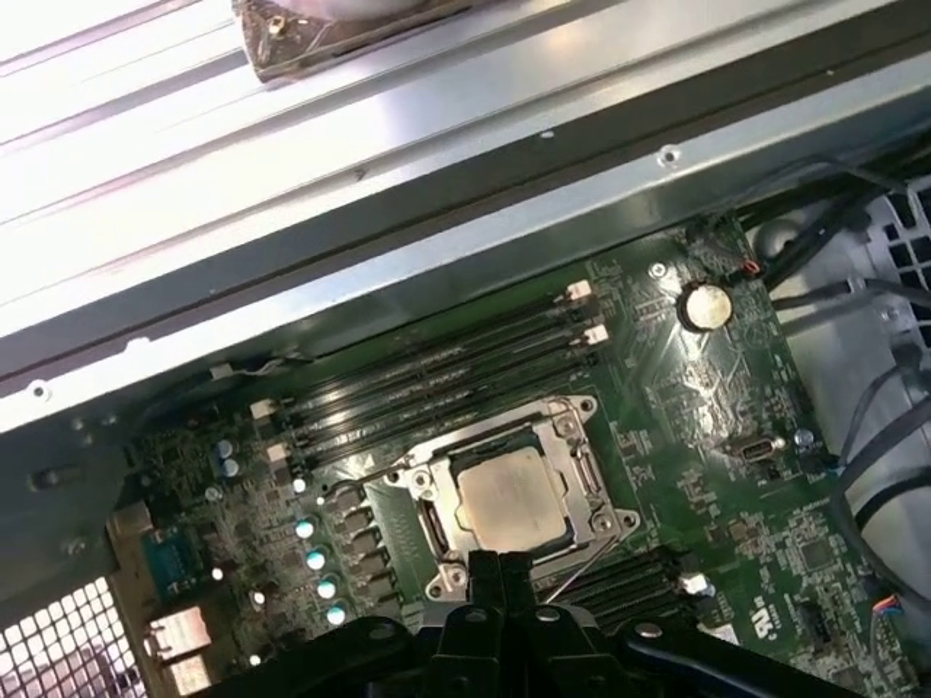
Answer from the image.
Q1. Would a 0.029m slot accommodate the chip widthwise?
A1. no

